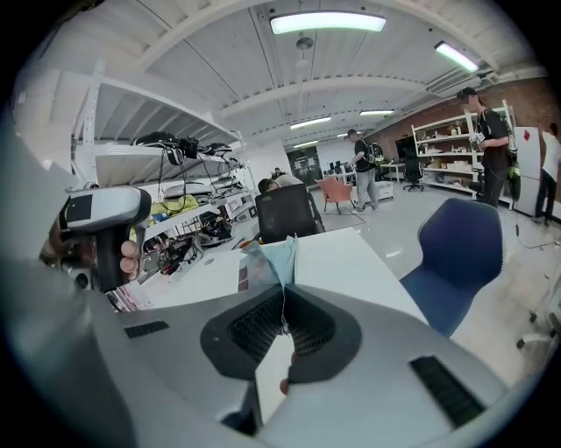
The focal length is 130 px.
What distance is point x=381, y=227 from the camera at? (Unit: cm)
approx. 188.7cm
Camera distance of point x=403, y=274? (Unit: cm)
approx. 98.5cm
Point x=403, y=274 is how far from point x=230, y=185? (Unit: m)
approx. 2.174m
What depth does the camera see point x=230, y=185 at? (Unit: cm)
approx. 159.1cm
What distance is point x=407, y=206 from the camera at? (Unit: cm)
approx. 223.7cm
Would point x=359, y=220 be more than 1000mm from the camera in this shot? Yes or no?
yes
